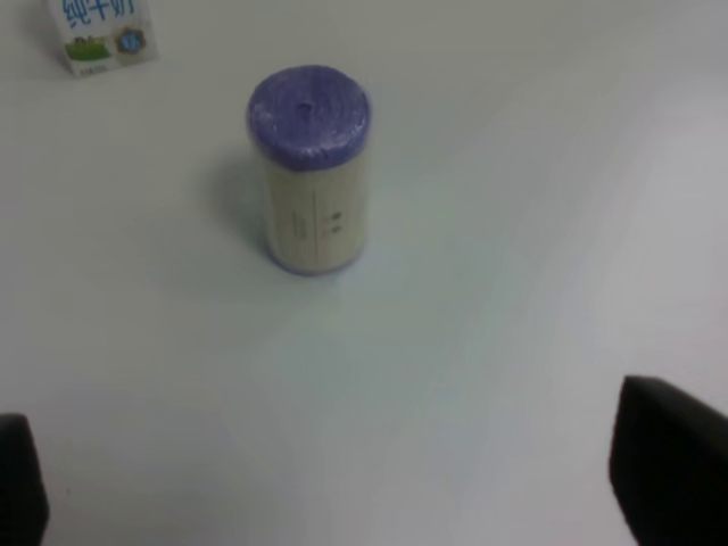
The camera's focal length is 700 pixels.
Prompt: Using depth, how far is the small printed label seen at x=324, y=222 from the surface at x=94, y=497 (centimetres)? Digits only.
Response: 18.1

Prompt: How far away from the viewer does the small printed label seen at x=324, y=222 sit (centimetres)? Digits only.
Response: 37.4

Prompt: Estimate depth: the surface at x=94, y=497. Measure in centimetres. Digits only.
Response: 35.2

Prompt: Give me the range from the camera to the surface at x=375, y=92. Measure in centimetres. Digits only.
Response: 51.2

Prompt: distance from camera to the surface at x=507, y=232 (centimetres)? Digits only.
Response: 44.4

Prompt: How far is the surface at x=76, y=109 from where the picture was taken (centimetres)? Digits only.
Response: 49.9

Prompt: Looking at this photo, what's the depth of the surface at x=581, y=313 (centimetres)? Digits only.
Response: 41.3

